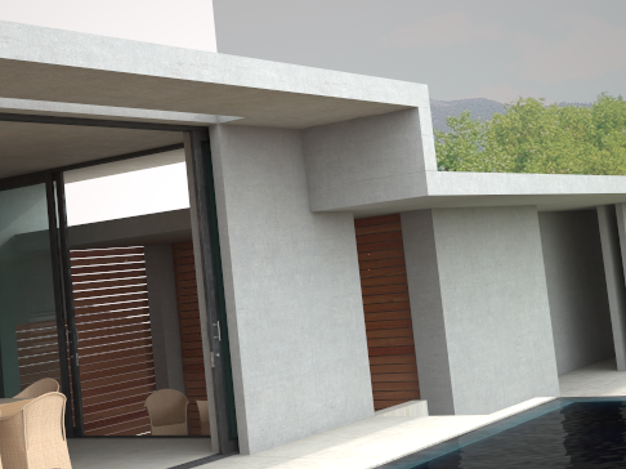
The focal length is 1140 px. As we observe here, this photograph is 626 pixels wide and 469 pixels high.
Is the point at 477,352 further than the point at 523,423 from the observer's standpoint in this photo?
Yes

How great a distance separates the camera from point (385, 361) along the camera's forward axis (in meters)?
15.5

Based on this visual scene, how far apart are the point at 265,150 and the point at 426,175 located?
1.72 metres

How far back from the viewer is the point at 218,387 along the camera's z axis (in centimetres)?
1128

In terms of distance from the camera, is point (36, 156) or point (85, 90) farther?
point (36, 156)

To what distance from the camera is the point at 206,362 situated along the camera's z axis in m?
11.5

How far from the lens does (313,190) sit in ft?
40.9

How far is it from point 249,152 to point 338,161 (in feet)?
3.52

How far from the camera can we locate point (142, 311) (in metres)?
17.7

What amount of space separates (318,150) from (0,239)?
15.2ft

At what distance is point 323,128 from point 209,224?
5.95 feet

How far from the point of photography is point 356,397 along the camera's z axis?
12865 millimetres

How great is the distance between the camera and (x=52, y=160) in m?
13.0

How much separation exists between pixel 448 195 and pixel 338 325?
6.43ft

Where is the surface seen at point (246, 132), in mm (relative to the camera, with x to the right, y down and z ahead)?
(-686, -1060, 11721)

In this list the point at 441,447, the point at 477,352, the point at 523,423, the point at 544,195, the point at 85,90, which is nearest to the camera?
the point at 85,90

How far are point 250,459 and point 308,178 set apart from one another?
3171 millimetres

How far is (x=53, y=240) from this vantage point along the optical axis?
546 inches

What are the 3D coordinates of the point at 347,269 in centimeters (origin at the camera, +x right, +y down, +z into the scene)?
(39, 40, 1298)

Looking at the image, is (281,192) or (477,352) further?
(477,352)

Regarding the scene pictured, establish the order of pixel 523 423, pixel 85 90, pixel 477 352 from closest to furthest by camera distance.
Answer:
1. pixel 85 90
2. pixel 523 423
3. pixel 477 352

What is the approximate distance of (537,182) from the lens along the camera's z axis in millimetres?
13905

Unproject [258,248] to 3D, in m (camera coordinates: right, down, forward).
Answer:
(-0.56, 0.13, 11.68)
